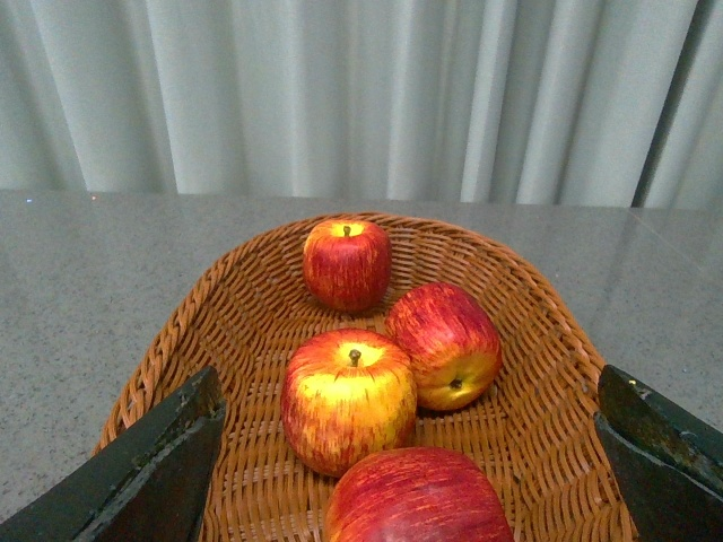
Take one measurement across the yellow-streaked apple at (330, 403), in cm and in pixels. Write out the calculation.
True size ≈ 6.6 cm
Opposite edges: (281, 403), (416, 403)
Apparent size = 416 - 281 = 135 px
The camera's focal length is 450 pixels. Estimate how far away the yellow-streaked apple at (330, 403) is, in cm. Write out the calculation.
Distance from the camera = focal length * true size / apparent size = 450 * 6.6 / 135 = 22.0 cm
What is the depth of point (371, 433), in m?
0.205
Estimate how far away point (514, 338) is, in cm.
30.1
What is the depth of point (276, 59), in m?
0.561
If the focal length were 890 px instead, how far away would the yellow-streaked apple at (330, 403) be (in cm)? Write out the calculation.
Distance from the camera = focal length * true size / apparent size = 890 * 6.6 / 135 = 43.5 cm
